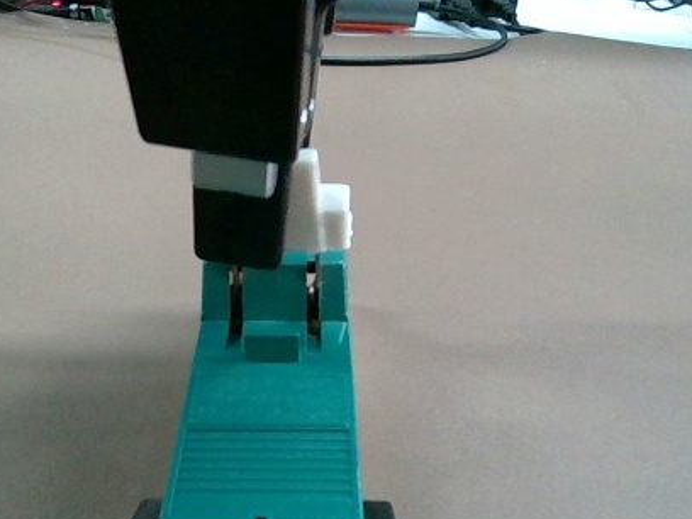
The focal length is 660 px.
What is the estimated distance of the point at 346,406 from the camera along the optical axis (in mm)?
159

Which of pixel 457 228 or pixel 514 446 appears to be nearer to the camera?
pixel 514 446

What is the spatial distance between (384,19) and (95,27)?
10.01 inches

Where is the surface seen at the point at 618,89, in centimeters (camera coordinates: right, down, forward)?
(19.5, -12.2, 49.3)

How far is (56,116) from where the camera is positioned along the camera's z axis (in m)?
0.395

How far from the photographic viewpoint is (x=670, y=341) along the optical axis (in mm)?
240

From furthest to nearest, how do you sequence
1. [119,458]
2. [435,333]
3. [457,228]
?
[457,228]
[435,333]
[119,458]

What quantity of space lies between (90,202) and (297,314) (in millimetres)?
168

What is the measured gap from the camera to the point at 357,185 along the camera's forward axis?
1.103 ft

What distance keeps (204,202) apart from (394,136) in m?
0.259

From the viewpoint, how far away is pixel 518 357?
228mm

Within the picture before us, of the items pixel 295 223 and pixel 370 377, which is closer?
pixel 295 223

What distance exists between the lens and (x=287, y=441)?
0.149m

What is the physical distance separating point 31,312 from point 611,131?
0.348m

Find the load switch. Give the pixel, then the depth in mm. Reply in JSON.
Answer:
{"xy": [267, 448], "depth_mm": 147}

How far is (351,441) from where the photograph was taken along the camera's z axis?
15.0cm

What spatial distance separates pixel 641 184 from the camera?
1.172 ft

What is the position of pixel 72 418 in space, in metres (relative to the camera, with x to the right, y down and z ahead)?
(-0.083, 0.048, 0.191)
